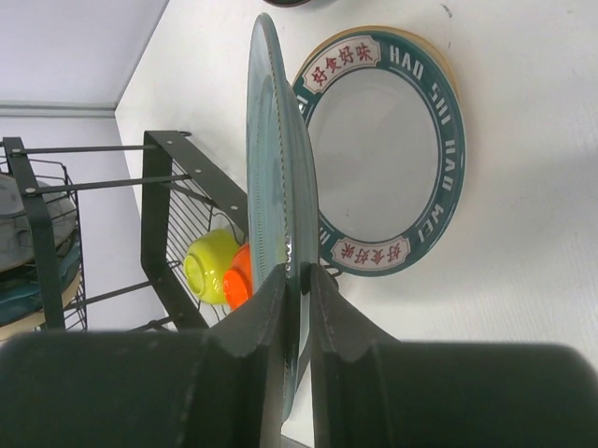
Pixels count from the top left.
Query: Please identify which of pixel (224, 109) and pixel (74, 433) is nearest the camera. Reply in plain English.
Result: Going with pixel (74, 433).
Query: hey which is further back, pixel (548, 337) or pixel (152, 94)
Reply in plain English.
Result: Pixel (152, 94) is further away.
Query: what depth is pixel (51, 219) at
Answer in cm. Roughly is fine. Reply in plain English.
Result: That's 35 cm.
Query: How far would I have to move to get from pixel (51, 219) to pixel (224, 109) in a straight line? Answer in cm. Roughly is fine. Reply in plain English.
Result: About 26 cm.
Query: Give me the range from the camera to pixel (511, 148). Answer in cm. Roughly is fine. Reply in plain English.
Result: It's roughly 24 cm from the lens.
